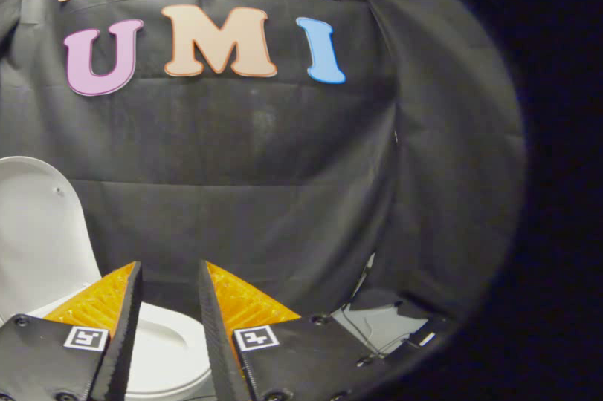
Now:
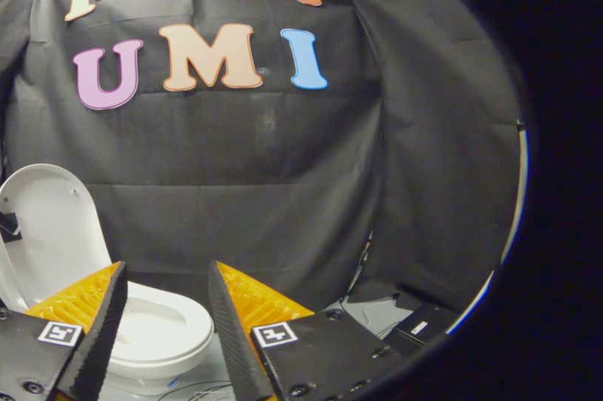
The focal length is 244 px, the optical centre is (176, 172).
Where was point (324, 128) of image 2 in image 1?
[340, 126]
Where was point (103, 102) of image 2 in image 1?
[95, 87]
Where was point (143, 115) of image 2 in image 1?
[139, 103]
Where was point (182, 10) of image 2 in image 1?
out of view
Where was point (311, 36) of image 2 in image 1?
[328, 27]
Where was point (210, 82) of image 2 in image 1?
[218, 68]
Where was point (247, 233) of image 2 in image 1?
[252, 240]
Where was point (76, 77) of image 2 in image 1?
[67, 60]
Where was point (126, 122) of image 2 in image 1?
[119, 110]
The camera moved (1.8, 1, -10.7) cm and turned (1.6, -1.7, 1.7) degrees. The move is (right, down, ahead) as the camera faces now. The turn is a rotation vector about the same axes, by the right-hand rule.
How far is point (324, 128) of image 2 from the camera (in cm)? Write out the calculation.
In image 1: (340, 126)
Lens distortion: too large to triangulate
Depth ≈ 74.6 cm
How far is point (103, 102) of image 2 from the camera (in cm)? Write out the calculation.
In image 1: (95, 87)
Lens distortion: too large to triangulate
Depth ≈ 83.7 cm
